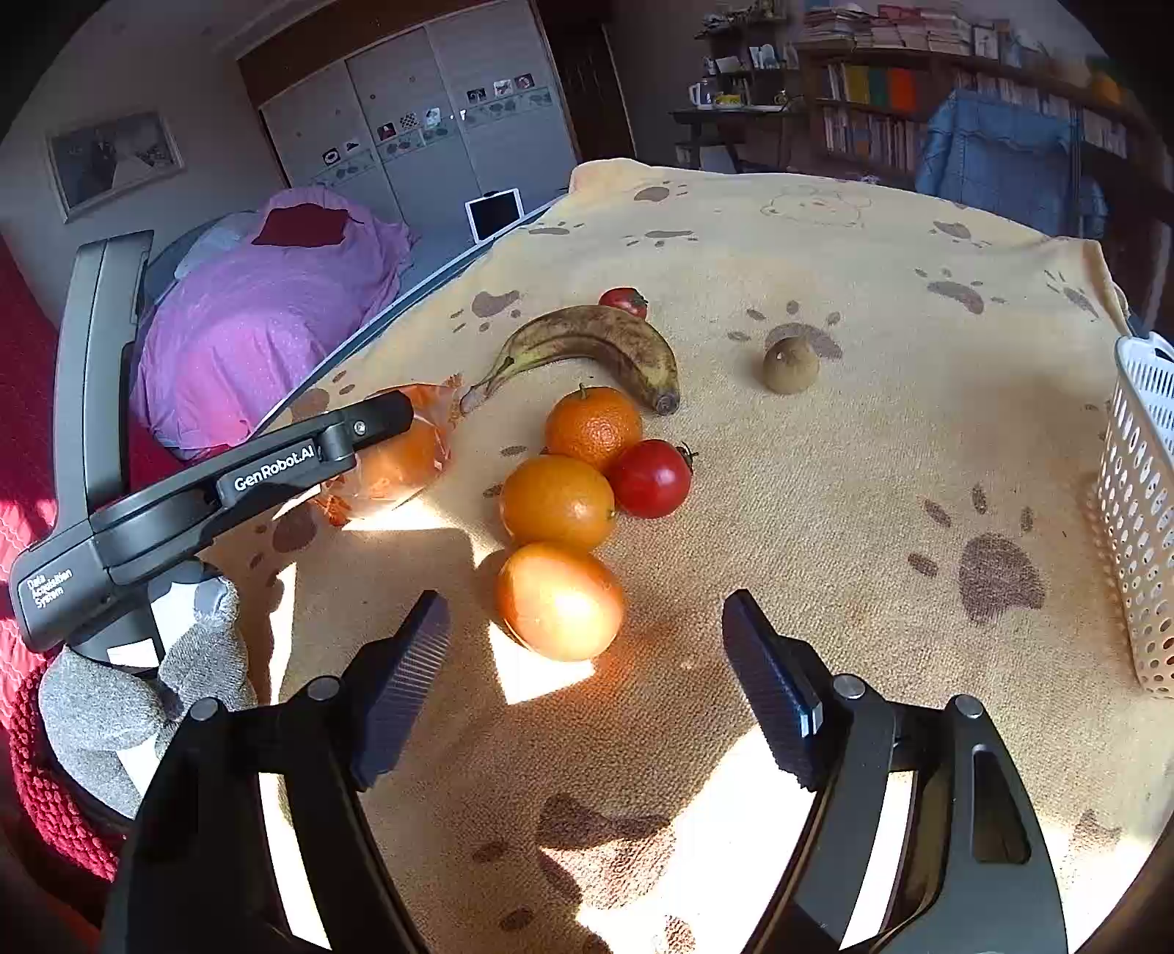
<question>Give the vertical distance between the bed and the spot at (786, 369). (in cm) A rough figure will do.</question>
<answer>2</answer>
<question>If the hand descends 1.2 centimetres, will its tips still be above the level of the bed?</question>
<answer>Yes</answer>
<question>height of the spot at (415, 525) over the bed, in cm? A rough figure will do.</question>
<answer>0</answer>
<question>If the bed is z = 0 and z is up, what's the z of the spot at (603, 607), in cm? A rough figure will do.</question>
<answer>2</answer>
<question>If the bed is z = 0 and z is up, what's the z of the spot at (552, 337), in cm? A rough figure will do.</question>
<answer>2</answer>
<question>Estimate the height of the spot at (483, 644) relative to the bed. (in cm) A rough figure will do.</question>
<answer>0</answer>
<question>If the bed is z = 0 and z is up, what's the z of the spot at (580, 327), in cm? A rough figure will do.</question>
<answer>2</answer>
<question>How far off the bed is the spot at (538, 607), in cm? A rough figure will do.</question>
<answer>3</answer>
